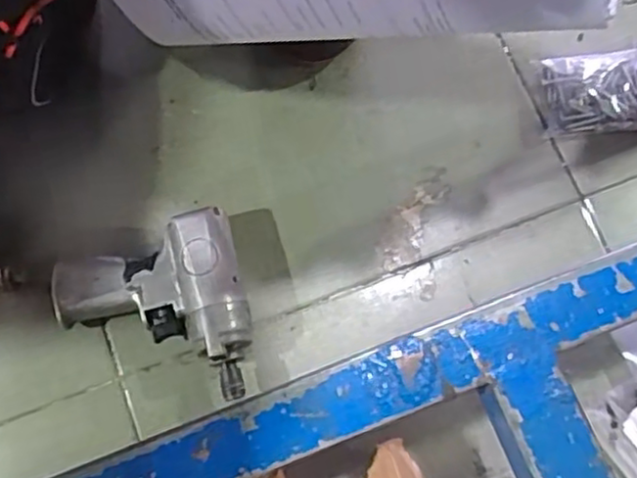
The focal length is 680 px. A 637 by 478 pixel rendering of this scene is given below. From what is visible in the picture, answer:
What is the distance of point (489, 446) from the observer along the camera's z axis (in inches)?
20.33

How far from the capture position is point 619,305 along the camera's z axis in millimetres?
357

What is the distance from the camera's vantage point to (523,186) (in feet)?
1.83

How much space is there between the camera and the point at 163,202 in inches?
22.40

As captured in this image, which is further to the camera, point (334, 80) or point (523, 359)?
point (334, 80)

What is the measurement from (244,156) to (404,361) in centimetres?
28.6

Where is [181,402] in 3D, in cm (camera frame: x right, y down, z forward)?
(-10.5, 12.5, 52.6)

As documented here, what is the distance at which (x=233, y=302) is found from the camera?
0.51 metres

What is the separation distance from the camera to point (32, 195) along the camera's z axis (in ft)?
1.82

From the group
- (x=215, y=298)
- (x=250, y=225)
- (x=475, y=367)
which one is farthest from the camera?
(x=250, y=225)

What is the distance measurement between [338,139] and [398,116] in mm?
58

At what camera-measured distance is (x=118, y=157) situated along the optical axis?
1.899ft

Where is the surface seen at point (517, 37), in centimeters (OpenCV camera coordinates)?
(17.5, -17.7, 59.2)

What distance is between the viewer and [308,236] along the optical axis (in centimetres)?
55.8

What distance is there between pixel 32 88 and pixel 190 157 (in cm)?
13.3

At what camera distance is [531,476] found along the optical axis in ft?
1.11

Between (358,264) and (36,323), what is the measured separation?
0.26 meters

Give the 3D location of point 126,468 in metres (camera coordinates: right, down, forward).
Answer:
(-0.095, 0.114, 0.341)

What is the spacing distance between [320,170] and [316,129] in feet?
0.12

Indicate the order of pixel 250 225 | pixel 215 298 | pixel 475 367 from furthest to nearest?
pixel 250 225, pixel 215 298, pixel 475 367

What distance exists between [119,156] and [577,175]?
0.39 m
